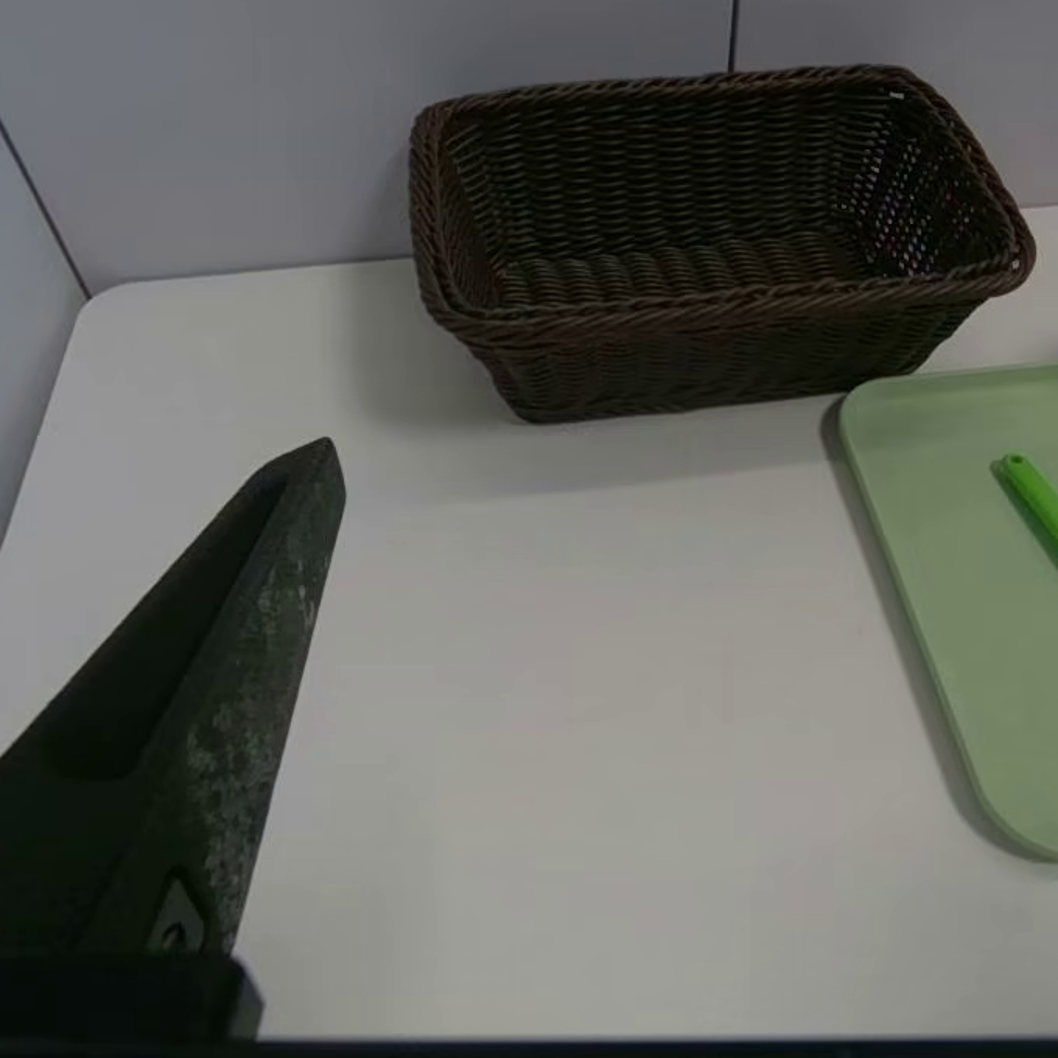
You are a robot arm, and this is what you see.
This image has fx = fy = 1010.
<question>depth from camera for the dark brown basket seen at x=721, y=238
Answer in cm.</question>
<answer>62.7 cm</answer>
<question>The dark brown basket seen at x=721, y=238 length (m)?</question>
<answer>0.293 m</answer>
